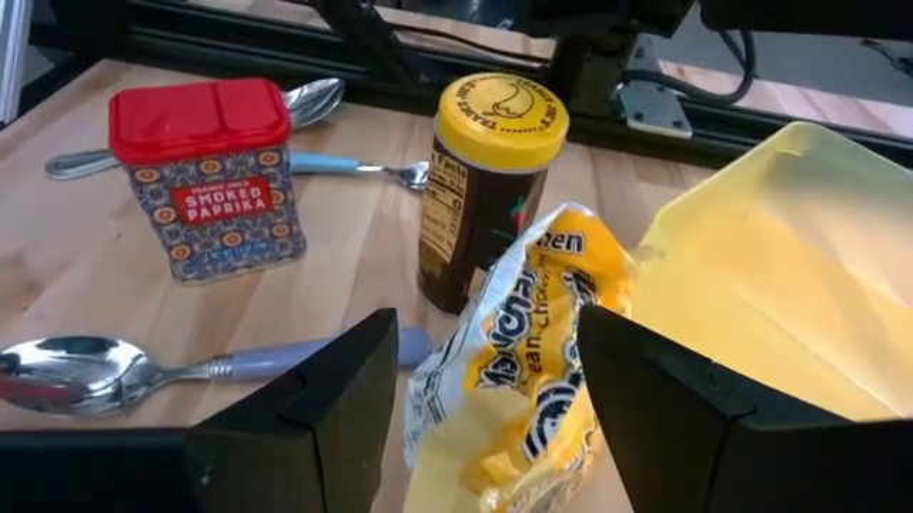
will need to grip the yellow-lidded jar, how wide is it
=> Roughly 4.6 cm.
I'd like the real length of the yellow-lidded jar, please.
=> Best guess, 11.2 cm.
